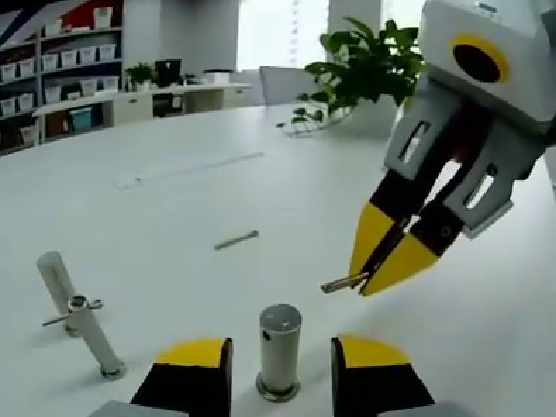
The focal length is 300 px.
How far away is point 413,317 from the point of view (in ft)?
0.698

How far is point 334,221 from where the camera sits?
1.162 feet

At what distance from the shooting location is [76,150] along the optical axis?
64.4cm

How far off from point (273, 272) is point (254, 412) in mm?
136

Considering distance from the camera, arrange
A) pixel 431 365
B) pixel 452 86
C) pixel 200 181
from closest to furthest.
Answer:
pixel 452 86, pixel 431 365, pixel 200 181

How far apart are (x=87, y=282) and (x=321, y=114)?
2.113 ft

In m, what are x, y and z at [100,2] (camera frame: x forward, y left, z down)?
(3.588, 3.079, -3.601)

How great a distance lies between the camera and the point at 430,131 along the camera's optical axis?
143mm

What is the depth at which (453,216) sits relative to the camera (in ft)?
0.428

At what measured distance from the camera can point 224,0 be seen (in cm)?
399.0

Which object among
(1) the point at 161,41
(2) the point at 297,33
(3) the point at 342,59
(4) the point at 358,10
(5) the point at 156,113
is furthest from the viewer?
(1) the point at 161,41

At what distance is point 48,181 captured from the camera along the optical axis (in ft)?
1.474

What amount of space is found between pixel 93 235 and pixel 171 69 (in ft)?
12.096

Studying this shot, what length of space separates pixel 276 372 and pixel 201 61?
220.45 inches

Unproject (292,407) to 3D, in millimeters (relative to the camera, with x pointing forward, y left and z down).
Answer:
(146, -8, 116)

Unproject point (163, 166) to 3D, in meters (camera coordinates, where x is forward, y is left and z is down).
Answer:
(0.515, 0.208, -0.076)

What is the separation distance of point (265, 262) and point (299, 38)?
3.564 meters

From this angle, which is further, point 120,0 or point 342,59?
point 120,0

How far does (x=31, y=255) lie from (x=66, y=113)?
4813mm

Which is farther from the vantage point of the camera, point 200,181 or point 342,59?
point 342,59

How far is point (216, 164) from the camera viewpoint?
0.533 metres

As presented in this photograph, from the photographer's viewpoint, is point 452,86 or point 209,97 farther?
point 209,97

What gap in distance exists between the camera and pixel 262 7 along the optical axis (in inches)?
136.05
